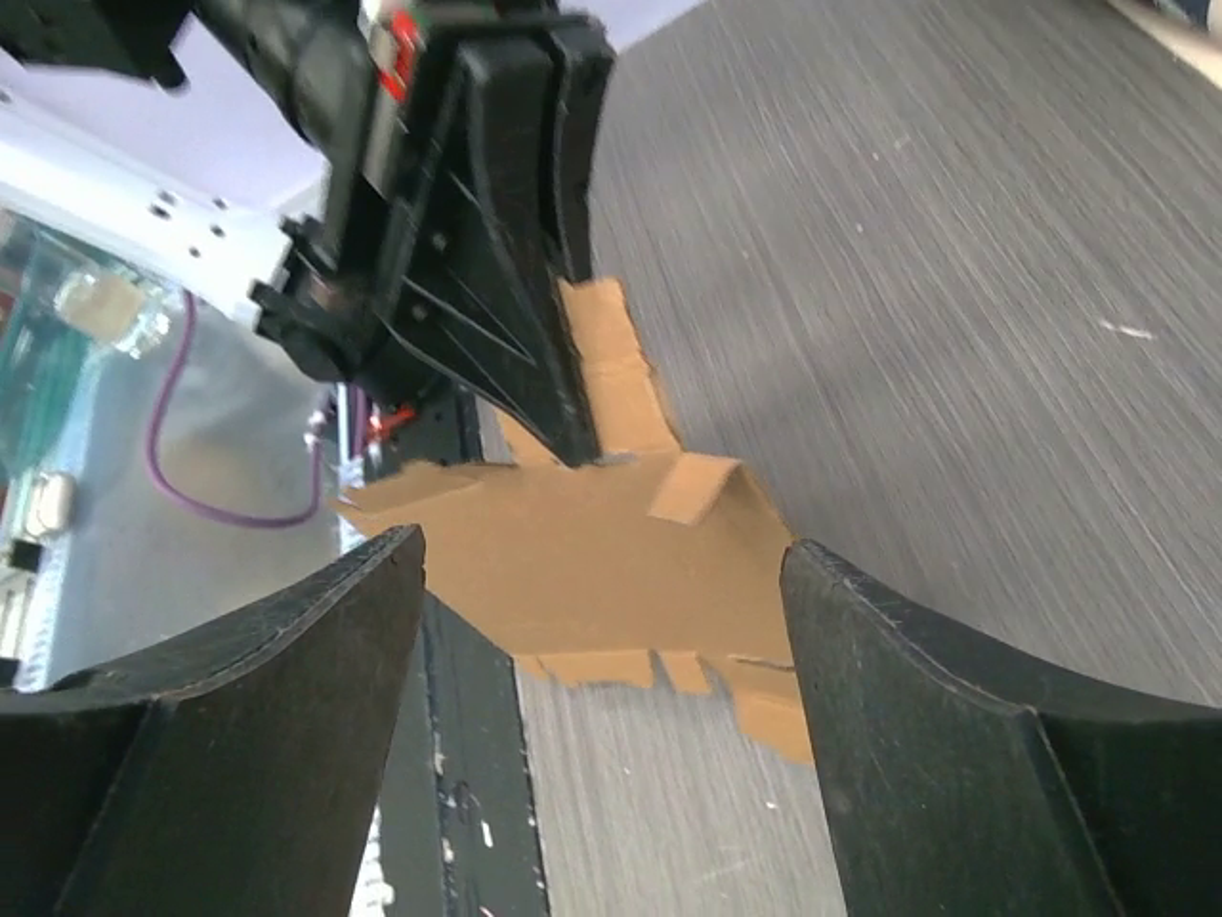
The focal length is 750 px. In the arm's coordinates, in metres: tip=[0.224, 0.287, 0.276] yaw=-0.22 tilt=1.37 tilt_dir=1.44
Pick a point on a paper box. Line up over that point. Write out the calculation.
Paper box: pixel (596, 568)
Spot straight below the gripper: (828, 719)
Error right in the image ≈ -0.060 m
Error up in the image ≈ 0.042 m
Image right, in the arm's axes = (cos(yaw), sin(yaw)) = (cos(-0.22), sin(-0.22)) = (0.976, -0.218)
Image up, in the arm's axes = (-sin(yaw), cos(yaw)) = (0.218, 0.976)
Move = error right × image right + error up × image up = -0.060 × (0.976, -0.218) + 0.042 × (0.218, 0.976) = (-0.049, 0.054) m
New position = tip + move = (0.224, 0.287) + (-0.049, 0.054) = (0.175, 0.341) m
Distance to move = √((-0.049)² + 0.054²) = 0.073 m
Lined up to begin with (within 0.02 m)? 0.073 ≥ 0.02, so no
